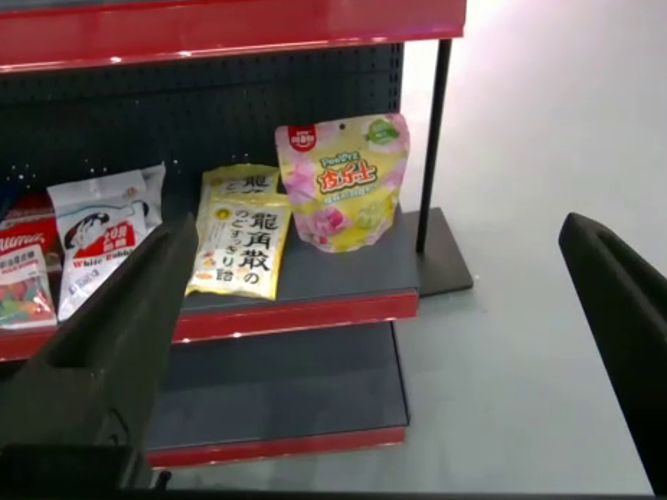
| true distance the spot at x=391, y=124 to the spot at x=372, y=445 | 0.717 metres |
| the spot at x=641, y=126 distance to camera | 1.590 metres |
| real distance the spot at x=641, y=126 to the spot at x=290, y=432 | 1.529 metres |
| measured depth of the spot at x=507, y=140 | 1.552 metres |
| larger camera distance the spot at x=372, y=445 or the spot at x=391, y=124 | the spot at x=372, y=445 |
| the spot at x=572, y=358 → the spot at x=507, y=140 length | 0.756 metres |
